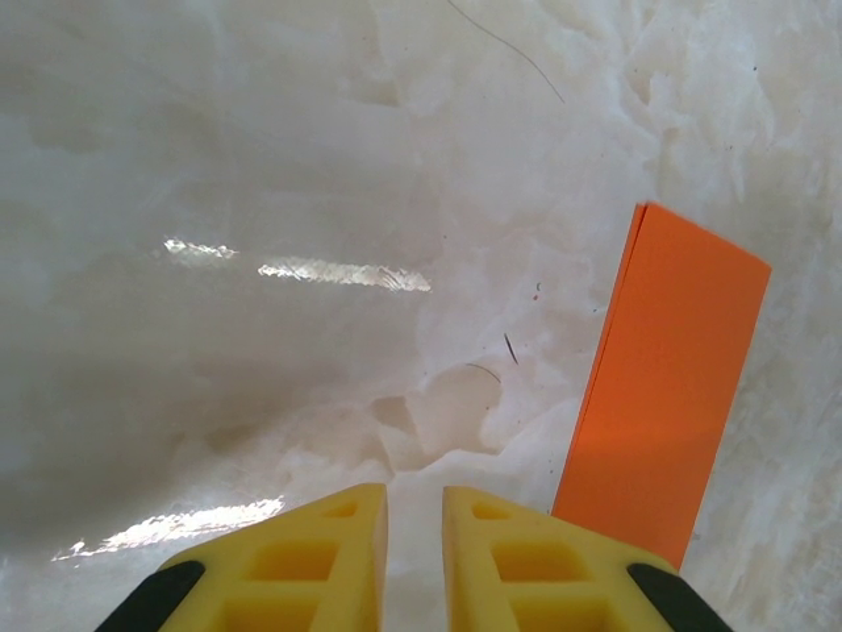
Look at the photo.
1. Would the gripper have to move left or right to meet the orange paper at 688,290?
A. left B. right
B.
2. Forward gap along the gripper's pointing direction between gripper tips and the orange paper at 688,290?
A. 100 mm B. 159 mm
A.
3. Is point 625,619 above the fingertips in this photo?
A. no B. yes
A.
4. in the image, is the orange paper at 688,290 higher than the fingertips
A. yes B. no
A.
